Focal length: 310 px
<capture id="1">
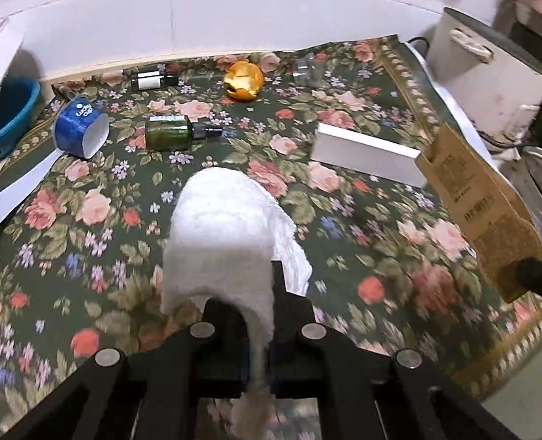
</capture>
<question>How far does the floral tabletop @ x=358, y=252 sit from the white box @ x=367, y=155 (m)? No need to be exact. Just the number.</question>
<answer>0.11</answer>
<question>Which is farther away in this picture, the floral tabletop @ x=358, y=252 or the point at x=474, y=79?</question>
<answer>point at x=474, y=79</answer>
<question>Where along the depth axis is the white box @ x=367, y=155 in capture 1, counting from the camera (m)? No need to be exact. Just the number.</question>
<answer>0.33</answer>
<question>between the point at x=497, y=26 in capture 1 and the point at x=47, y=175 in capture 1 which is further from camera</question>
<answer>point at x=497, y=26 in capture 1</answer>
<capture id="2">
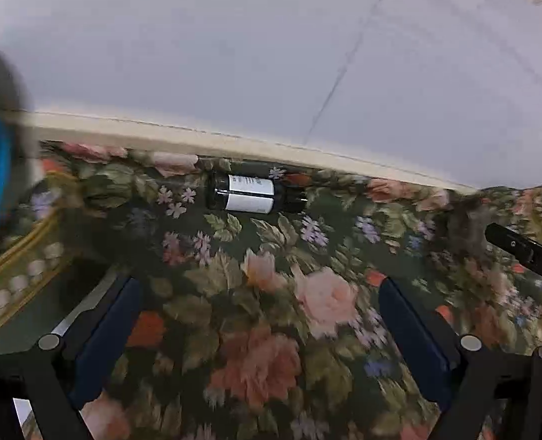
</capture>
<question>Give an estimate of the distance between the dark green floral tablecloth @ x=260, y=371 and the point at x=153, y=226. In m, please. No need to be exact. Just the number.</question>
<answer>0.13</answer>
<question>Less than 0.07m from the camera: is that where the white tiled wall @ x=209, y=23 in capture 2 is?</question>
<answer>No</answer>
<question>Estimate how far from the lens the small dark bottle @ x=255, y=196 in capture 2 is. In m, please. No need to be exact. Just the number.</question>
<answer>0.23</answer>
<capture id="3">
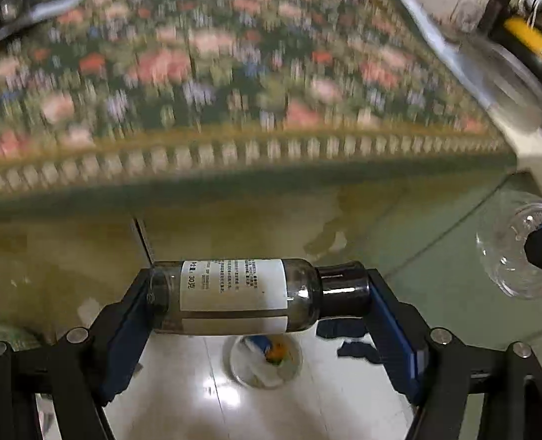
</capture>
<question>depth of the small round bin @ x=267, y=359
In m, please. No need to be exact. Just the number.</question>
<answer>0.75</answer>
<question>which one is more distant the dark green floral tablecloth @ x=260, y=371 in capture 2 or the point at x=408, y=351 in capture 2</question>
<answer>dark green floral tablecloth @ x=260, y=371 in capture 2</answer>
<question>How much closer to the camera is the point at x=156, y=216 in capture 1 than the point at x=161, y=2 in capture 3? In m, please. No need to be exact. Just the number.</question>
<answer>0.04</answer>
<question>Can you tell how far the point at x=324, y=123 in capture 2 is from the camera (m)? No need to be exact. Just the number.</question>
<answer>0.21</answer>
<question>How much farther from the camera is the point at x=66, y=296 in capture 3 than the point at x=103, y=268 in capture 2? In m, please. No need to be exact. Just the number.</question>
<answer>0.23</answer>
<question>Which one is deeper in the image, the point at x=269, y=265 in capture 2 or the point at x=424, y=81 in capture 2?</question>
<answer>point at x=269, y=265 in capture 2</answer>
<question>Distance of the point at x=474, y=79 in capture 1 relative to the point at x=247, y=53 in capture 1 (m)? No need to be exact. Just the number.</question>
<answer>0.36</answer>
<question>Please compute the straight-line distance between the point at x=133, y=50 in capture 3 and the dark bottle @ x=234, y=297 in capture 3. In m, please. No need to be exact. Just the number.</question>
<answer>0.29</answer>
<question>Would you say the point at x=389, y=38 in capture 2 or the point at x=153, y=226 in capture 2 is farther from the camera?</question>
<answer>point at x=153, y=226 in capture 2</answer>
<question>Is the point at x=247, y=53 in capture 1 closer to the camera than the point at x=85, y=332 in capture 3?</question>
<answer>No</answer>
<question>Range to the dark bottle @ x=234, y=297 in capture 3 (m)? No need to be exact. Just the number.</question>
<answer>0.10</answer>
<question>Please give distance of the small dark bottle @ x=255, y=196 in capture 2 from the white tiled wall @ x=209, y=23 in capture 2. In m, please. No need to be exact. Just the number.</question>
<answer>0.13</answer>
